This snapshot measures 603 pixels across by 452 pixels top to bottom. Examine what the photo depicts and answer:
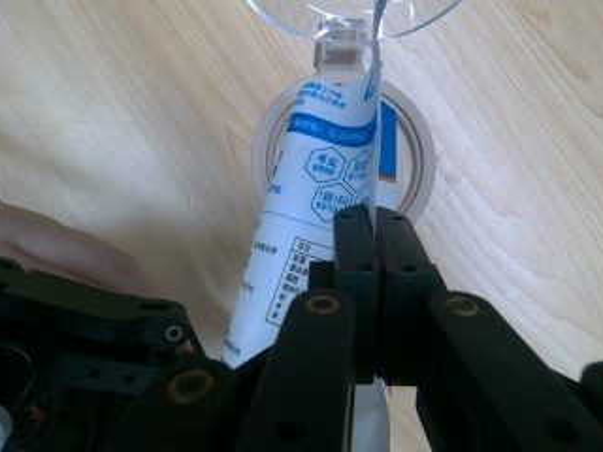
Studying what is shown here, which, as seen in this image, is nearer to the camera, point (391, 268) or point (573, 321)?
point (391, 268)

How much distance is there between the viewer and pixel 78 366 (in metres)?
0.140

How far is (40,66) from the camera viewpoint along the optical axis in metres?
0.265

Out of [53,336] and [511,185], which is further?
[511,185]

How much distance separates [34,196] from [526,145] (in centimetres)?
32.0

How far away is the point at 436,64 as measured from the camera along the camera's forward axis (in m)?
0.266

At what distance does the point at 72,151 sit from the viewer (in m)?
0.265

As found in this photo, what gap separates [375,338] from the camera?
0.272 ft

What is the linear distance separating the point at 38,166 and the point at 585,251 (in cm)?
36.2

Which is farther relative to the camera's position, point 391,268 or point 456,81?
point 456,81

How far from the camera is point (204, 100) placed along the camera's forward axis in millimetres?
265

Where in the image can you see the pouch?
(311, 202)

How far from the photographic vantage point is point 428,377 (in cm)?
7.4

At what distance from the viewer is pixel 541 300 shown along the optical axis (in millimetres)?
267

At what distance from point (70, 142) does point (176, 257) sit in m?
0.097

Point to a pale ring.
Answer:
(411, 132)

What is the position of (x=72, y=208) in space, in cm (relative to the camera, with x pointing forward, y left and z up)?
(26.5, 14.2, 1.1)

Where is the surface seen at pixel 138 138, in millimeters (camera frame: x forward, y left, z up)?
(265, 102, 55)

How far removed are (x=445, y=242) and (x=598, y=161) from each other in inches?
4.84
